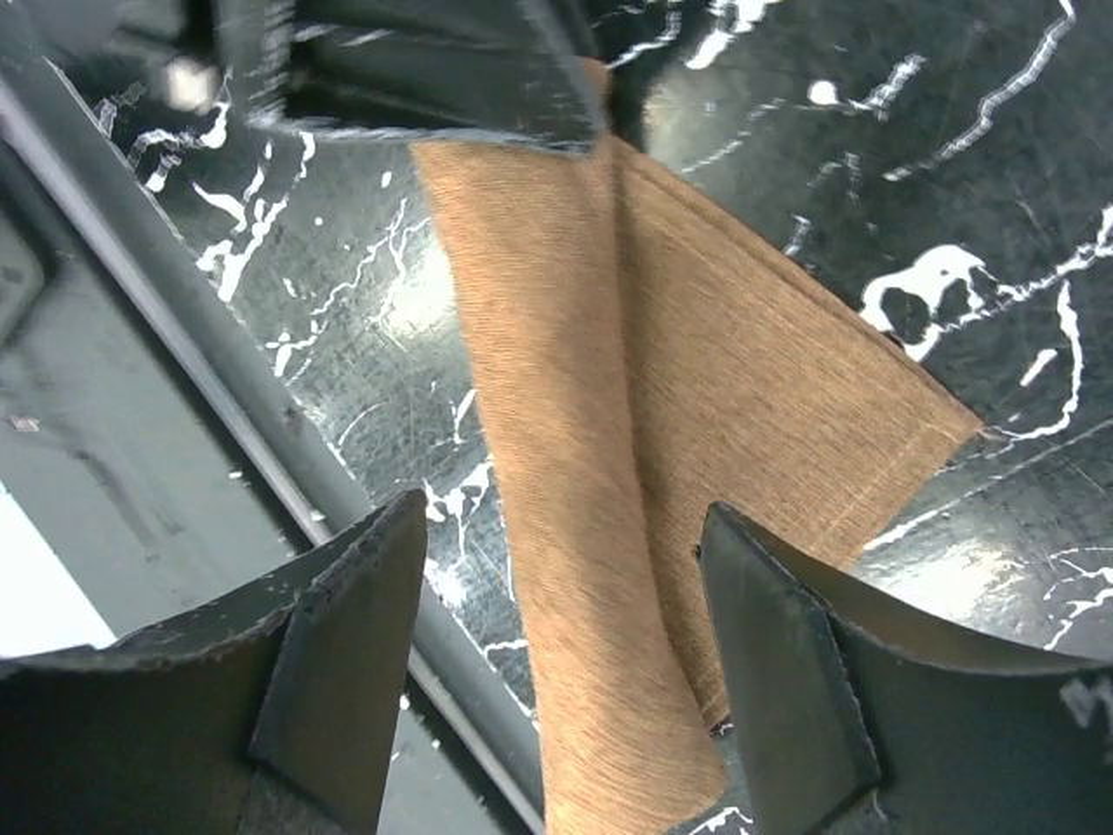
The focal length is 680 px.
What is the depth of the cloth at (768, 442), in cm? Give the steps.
Actual size ≈ 12.8 cm
Edges: (502, 495), (959, 405)
Size in pixels = sqrt((959 - 502)^2 + (495 - 405)^2) = 466 px
Distance = focal length * actual size / size in pixels = 680 * 12.8 / 466 = 18.7 cm
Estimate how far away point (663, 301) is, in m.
0.202
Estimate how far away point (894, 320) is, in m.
0.184
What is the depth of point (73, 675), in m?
0.045
